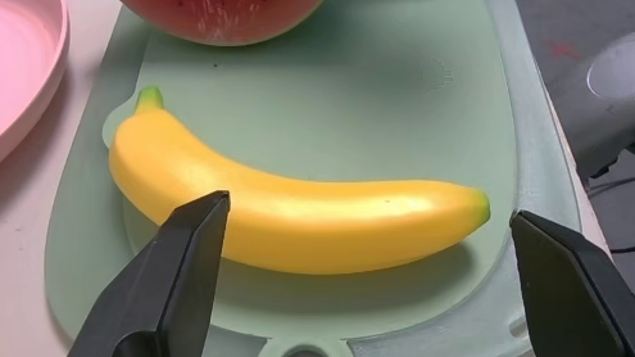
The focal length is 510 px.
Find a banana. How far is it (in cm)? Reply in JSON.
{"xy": [304, 216], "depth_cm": 18.3}
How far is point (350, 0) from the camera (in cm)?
29.0
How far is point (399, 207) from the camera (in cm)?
18.2
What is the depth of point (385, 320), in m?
0.188
